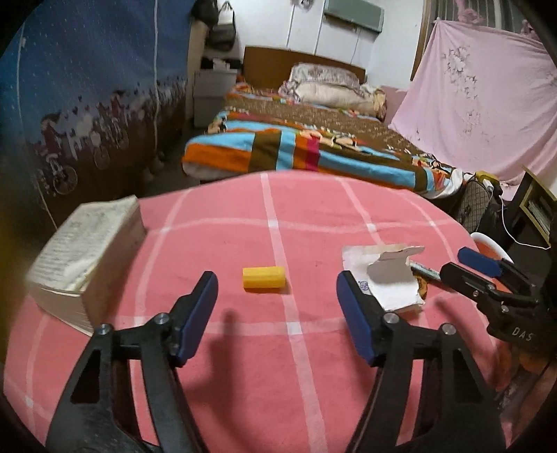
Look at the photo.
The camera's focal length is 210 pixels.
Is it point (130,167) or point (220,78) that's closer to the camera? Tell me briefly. Point (130,167) is closer to the camera.
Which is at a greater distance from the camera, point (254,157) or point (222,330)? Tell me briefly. Point (254,157) is further.
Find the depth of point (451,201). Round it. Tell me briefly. I'd say 69 cm.
